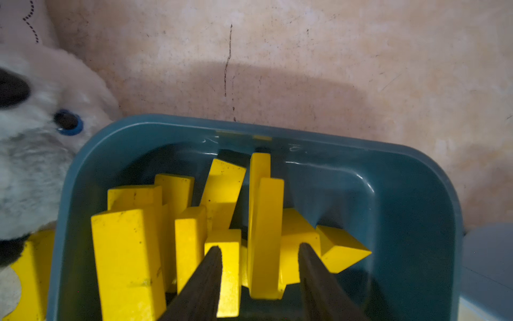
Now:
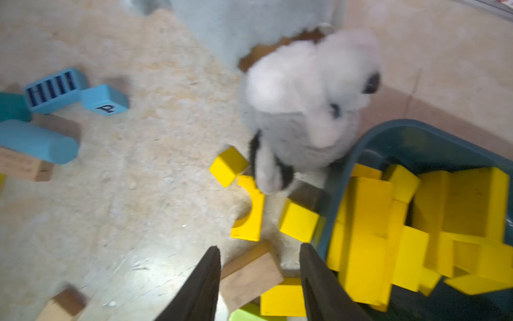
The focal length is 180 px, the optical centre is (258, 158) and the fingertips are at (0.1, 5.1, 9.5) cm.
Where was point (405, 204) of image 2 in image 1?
[195, 218]
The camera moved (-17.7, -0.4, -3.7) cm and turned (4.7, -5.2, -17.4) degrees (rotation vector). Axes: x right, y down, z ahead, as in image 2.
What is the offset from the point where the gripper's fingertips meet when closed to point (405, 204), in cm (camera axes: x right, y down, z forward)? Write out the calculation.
In image 1: (195, 218)
Lens distortion: small
With the camera's turn undone = (195, 218) rotated by (-4.7, 5.2, 17.4) degrees = (194, 213)
Disparity in x = 194 - 405 = -211 px
Pixels from centre = 194 - 258 = -64 px
Depth = (focal length * move right - pixels from centre * move ahead) / disparity = (180 * (-17.7) - (-64) * (-3.7)) / (-211) = (-3186 - 236.8) / (-211) = -3422.8 / (-211) = 16.2 cm
Right of the camera: about 13.3 cm
Down from the camera: about 3.9 cm
From the fingertips = (right, down, depth) - fingertips = (13.3, 3.9, 16.2) - (0.1, 5.1, 9.5) = (13.2, -1.2, 6.7) cm
Between the fingers? no
